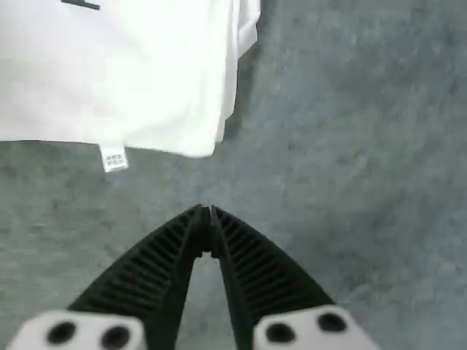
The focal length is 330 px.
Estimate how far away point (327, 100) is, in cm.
21.4
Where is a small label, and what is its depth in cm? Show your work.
Location: (113, 161)
Edge pixels: (101, 158), (125, 153)
Size in the image = sqrt((125 - 101)^2 + (158 - 153)^2) = 25 px
Real size ≈ 1.7 cm
Depth = focal length * real size / size in the image = 330 * 1.7 / 25 = 22.4 cm
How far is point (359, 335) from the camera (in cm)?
7.3
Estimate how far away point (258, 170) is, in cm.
22.9
